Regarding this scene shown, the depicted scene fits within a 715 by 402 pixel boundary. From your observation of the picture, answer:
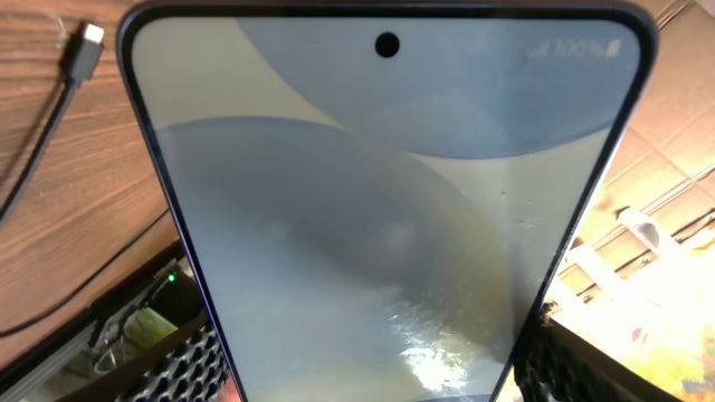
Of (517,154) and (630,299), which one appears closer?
(517,154)

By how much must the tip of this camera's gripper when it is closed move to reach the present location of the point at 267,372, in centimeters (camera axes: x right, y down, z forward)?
(-2.4, 1.3, 0.3)

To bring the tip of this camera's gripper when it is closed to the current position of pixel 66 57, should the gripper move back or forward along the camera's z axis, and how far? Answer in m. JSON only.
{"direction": "forward", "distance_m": 0.080}

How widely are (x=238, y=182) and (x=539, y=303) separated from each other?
0.228 ft

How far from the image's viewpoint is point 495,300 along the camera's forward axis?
8.1 cm

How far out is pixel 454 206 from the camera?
0.068 m

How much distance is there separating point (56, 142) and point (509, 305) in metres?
0.249

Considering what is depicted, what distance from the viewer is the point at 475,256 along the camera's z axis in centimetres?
7.5

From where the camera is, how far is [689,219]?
0.836 meters

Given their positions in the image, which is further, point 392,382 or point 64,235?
point 64,235

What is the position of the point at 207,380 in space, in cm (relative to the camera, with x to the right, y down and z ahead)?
(-3.5, 4.2, 8.4)

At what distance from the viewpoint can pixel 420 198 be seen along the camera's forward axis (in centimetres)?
6.7

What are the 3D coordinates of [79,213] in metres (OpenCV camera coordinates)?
(-0.213, 0.009, 0.274)

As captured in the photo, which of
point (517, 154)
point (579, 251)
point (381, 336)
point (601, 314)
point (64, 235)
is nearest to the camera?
point (517, 154)

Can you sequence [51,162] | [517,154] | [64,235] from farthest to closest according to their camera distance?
[64,235] → [51,162] → [517,154]

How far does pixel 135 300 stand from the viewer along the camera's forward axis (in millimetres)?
457

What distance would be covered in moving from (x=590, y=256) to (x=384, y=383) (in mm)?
1025

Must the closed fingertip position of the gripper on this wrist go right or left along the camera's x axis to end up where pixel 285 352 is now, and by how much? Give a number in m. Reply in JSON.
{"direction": "left", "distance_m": 0.018}

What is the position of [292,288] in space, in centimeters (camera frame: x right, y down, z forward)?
(-1.5, 1.9, 8.0)

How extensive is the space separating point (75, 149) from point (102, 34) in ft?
0.267

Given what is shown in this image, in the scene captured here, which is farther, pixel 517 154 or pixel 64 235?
pixel 64 235

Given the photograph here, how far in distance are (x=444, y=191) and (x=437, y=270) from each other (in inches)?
0.78

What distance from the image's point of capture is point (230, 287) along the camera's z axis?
0.260 ft

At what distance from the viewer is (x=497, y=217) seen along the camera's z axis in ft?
0.226

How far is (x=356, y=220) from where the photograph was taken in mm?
69

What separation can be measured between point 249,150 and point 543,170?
0.051 metres

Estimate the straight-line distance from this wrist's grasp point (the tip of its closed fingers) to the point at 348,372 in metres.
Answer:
0.013
